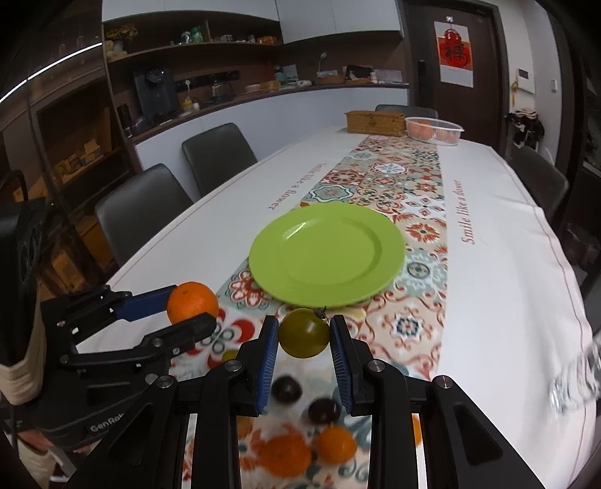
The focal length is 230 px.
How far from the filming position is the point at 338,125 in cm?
175.4

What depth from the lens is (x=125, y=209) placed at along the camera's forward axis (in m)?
0.67

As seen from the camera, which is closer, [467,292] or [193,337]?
[193,337]

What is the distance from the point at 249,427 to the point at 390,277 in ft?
0.72

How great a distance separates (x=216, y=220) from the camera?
470mm

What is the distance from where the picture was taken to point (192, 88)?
115.3cm

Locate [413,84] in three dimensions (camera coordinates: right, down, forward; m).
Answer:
(0.945, -1.505, 1.415)

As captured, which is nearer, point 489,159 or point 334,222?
point 334,222

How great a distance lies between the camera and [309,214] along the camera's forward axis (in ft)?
1.27

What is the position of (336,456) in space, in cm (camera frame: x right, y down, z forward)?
(2.5, 14.8, 12.6)

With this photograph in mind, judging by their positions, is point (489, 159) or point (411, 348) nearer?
point (411, 348)

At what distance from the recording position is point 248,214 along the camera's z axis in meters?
0.46

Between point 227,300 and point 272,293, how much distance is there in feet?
0.24

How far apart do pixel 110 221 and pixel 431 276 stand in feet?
3.16

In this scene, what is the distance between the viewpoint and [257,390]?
0.229 feet

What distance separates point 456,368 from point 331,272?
193mm

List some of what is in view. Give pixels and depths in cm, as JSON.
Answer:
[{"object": "green tomato", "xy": [303, 332], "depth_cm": 11.3}, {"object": "orange", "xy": [192, 301], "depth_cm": 14.1}, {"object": "plate", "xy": [326, 256], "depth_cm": 32.3}]

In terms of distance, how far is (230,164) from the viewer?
3.499ft
